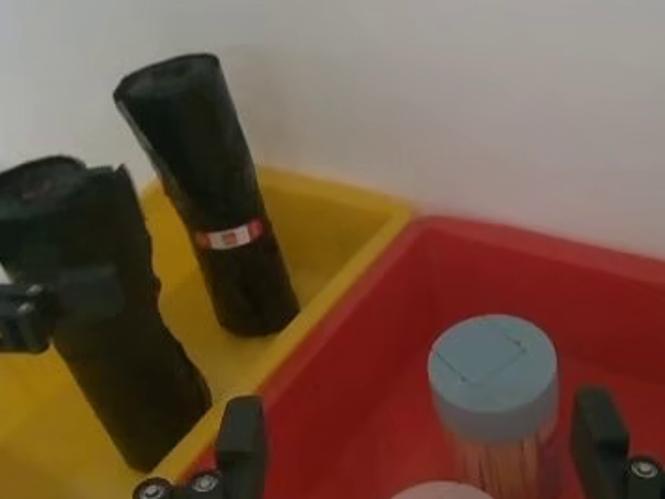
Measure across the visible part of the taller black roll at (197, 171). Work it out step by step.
Actual span ~ 15.7 cm
Edge pixels: (161, 62), (251, 334)
Span in the image = sqrt((251 - 161)**2 + (334 - 62)**2) = 287 px
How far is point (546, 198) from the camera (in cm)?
35.2
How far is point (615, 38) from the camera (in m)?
0.283
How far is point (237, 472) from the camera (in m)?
0.151
